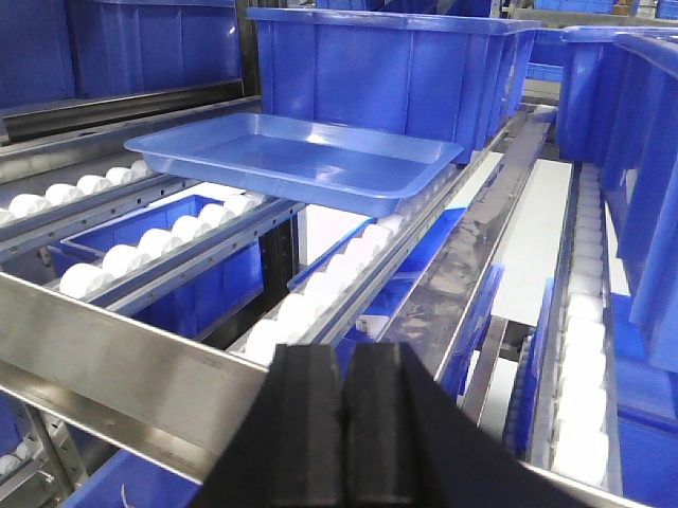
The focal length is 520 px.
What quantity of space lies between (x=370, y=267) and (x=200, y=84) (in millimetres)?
629

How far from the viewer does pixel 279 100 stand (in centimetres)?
75.6

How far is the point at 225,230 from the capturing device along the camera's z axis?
1.590 feet

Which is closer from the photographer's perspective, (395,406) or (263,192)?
(395,406)

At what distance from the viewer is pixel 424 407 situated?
0.09 metres

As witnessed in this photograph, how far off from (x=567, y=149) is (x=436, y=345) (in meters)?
0.52

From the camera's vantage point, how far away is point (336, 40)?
2.203ft

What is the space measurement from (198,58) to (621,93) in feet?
2.13

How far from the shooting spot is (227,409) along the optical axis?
0.27 metres

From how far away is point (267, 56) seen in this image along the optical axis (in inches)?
29.10

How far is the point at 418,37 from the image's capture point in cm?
63.8

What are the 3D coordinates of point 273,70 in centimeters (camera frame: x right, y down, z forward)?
(-9.1, -23.4, 74.0)

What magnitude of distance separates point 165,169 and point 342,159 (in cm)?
21.4

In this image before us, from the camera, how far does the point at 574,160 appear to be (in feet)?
2.35

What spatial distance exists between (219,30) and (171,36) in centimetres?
10.5

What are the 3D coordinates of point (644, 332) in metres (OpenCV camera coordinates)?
(0.194, 0.061, 0.336)

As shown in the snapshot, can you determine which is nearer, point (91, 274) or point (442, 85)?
point (91, 274)

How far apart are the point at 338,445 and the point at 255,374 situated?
18.2 cm

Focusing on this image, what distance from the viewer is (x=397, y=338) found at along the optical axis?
0.30 meters

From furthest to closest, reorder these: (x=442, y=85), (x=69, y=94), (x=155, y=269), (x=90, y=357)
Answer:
(x=69, y=94) > (x=442, y=85) > (x=155, y=269) > (x=90, y=357)

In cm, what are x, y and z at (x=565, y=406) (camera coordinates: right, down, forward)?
(12.1, 9.1, 28.2)

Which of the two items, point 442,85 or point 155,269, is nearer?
point 155,269

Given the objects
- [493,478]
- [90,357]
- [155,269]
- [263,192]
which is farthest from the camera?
[263,192]
